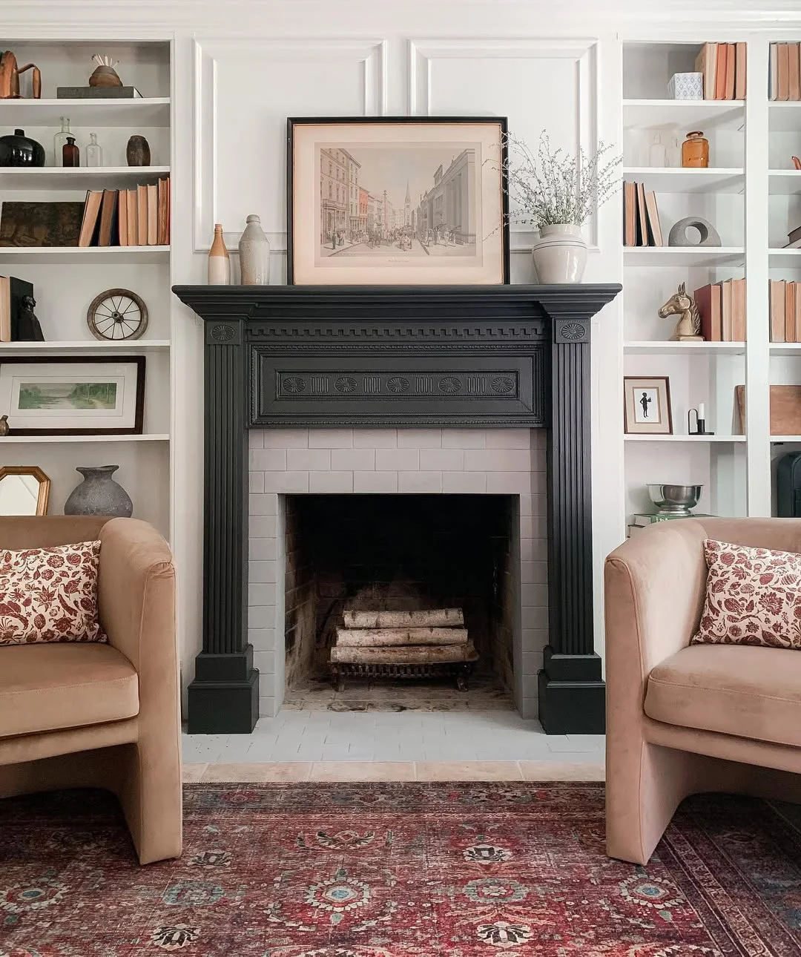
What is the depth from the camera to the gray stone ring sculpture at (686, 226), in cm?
309.4
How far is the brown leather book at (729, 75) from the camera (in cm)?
302.3
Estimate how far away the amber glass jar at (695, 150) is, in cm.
307.8
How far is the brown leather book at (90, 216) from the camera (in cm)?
302.1
